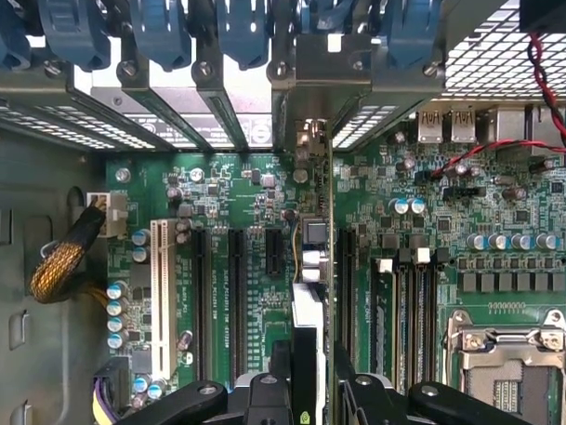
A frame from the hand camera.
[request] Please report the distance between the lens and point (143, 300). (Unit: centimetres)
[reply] 20.6cm
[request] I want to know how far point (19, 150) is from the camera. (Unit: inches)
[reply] 5.8in
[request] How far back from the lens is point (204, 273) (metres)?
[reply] 0.208m
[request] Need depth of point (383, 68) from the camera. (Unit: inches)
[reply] 3.9in
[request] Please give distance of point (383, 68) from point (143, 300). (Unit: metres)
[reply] 0.175m
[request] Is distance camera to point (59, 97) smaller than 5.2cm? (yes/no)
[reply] No
